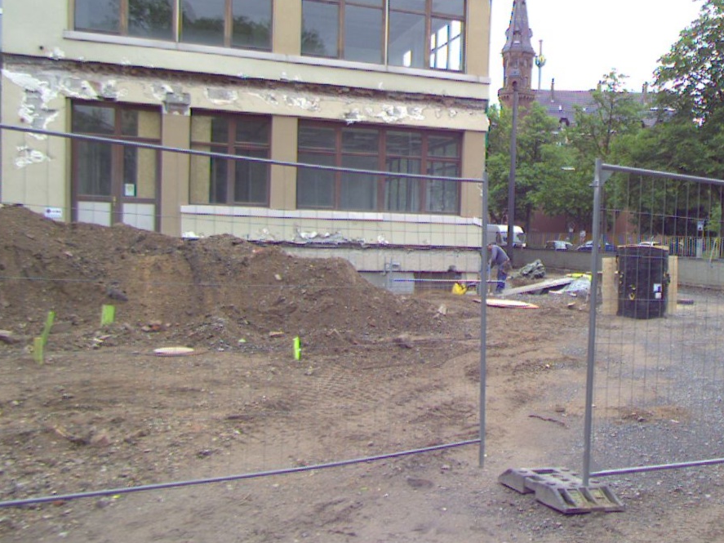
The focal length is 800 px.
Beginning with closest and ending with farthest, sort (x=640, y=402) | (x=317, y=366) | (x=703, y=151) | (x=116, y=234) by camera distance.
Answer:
(x=640, y=402) < (x=317, y=366) < (x=116, y=234) < (x=703, y=151)

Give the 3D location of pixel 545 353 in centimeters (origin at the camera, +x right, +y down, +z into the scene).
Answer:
(232, 101, 993)

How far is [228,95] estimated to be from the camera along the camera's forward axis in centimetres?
2313

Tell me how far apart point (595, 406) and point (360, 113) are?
17.9 meters

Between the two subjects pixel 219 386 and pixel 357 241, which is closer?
pixel 219 386

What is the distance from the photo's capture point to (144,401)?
721 centimetres

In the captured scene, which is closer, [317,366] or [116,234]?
[317,366]

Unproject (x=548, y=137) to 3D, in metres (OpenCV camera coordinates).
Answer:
(11.77, -8.13, 49.65)

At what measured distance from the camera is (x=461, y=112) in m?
24.7

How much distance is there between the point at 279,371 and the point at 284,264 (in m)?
5.29

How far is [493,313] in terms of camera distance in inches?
591

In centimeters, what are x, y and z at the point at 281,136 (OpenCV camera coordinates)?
(-223, -369, 2358)

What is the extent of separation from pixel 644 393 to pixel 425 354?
2800 mm

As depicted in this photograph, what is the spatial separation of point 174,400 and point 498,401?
286 cm

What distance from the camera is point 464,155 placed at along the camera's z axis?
81.6 feet

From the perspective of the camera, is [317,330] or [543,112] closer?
[317,330]

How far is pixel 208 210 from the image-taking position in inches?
913

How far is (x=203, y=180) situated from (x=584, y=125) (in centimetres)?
2616

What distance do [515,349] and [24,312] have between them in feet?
22.2

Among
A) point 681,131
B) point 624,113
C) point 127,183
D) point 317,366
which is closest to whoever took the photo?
point 317,366

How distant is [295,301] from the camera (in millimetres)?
12679

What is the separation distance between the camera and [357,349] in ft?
33.9

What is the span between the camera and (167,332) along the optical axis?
10861mm
